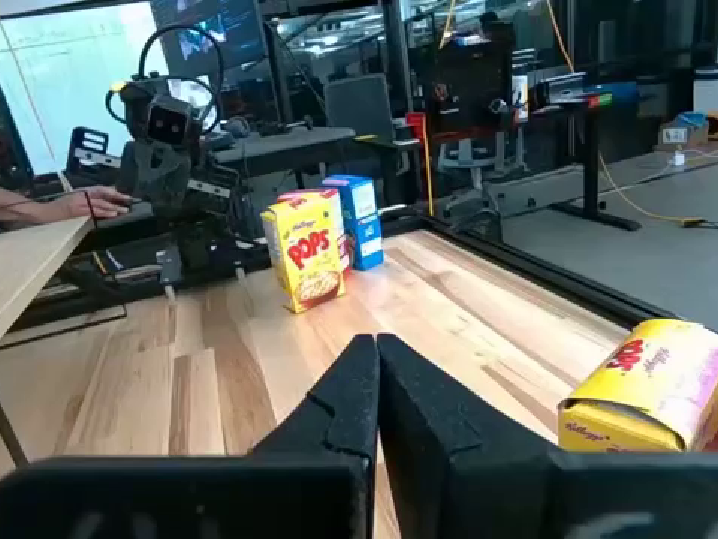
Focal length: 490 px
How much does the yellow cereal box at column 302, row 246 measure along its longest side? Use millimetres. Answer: Around 135 millimetres.
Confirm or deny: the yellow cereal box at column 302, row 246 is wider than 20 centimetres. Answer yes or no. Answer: No.
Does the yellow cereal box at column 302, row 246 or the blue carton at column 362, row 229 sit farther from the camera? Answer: The blue carton.
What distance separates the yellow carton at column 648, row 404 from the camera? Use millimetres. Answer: Around 167 millimetres.
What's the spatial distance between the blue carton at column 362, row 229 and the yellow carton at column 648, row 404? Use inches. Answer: Around 20.6 inches.
